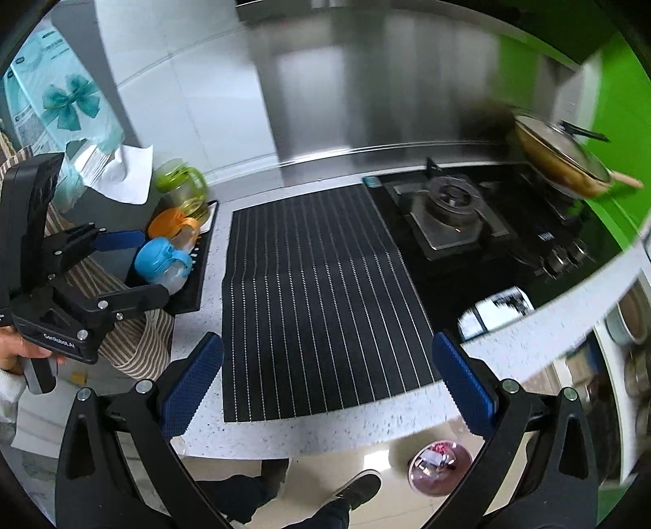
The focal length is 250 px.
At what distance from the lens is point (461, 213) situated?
1.291 ft

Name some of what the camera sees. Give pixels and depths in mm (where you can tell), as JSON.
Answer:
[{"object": "purple liner", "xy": [440, 468]}, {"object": "black tray", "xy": [195, 296], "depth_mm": 399}]

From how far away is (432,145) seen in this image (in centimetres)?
53.6

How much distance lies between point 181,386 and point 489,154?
800 mm

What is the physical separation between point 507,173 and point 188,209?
0.83 meters

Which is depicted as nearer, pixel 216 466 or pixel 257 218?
pixel 257 218

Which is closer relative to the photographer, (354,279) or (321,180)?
(354,279)

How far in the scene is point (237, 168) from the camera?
20.45 inches

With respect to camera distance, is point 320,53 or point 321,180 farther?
point 321,180

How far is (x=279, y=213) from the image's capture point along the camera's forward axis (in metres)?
0.51

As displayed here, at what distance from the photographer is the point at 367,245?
1.398 ft

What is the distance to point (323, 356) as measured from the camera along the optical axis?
319 millimetres

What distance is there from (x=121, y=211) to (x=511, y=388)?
53.8cm

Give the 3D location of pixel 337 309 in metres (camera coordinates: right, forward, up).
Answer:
(0.017, 0.361, -0.065)

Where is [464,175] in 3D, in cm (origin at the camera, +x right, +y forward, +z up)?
(34.1, 52.2, 21.7)

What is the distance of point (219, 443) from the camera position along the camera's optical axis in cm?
24.8

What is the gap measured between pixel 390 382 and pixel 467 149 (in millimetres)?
606

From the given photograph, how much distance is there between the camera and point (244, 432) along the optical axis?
0.848 ft
